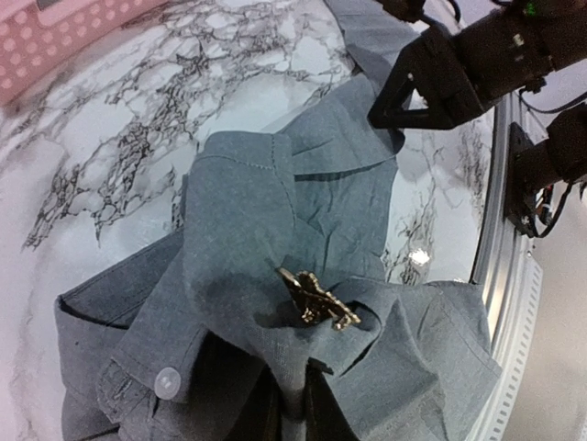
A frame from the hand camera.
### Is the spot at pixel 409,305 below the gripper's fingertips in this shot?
no

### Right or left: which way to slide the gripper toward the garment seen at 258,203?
left

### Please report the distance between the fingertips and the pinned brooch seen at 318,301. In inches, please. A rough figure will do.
approx. 1 in

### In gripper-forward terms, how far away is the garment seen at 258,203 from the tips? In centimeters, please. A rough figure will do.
approx. 7 cm

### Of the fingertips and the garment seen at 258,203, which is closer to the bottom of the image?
the fingertips

